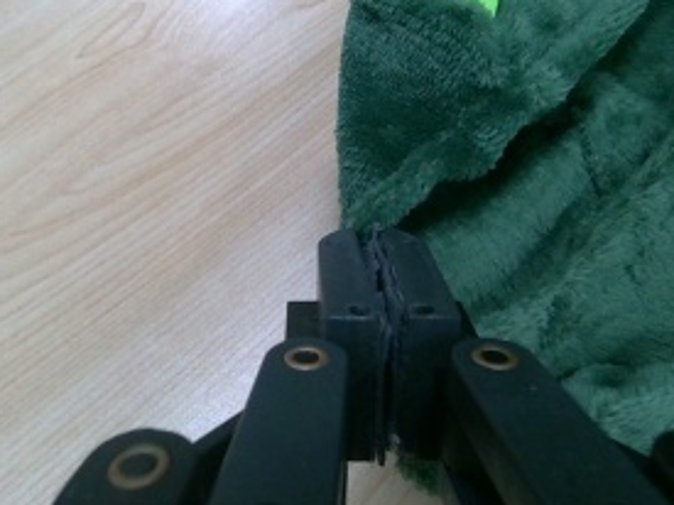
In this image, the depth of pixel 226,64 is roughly 20 centimetres.
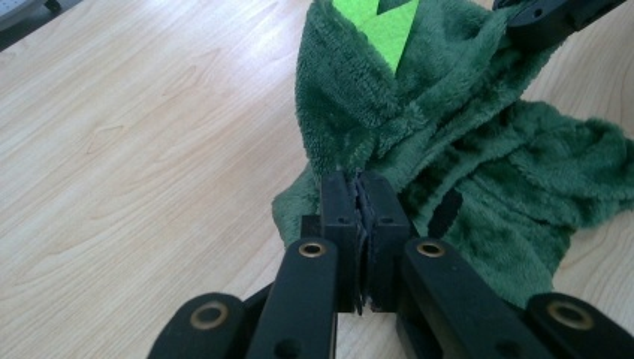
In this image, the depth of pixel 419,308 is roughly 7 centimetres.
